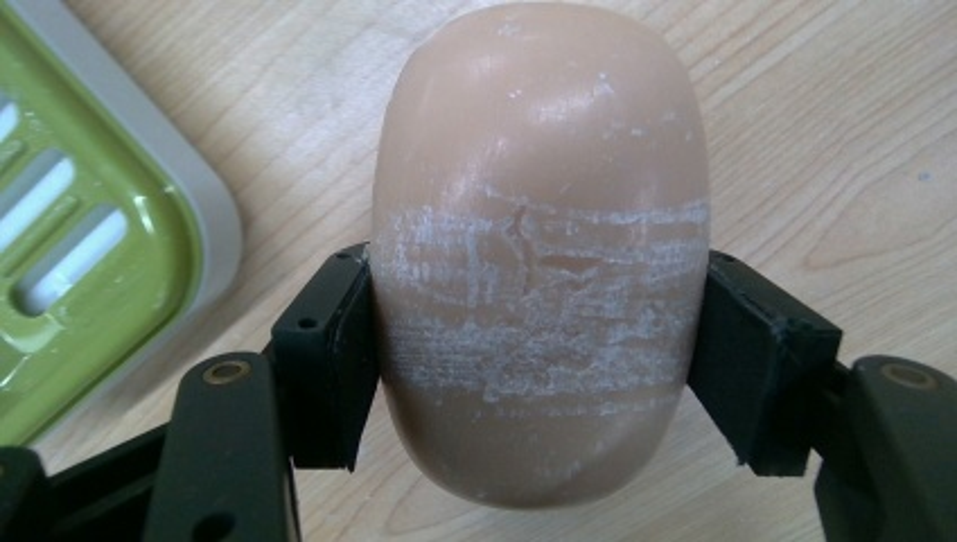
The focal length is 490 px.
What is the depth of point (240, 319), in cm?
14.2
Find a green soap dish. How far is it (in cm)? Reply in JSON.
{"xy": [120, 242], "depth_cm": 12.6}
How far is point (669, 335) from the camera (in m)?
0.07
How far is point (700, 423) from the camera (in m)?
0.15
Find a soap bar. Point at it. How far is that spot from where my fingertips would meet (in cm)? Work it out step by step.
Where the fingertips would meet: pixel (520, 303), depth: about 11.4 cm
Soap bar: pixel (540, 242), depth: about 6.9 cm
Forward = object depth - fingertip depth = 6.9 - 11.4 = -4.5 cm
Right of the fingertips: about -0.1 cm
Down from the fingertips: about -1.1 cm
Distance = sqrt(forward^2 + right^2 + down^2) = sqrt((-4.5)^2 + (-0.1)^2 + (-1.1)^2) = 4.6 cm
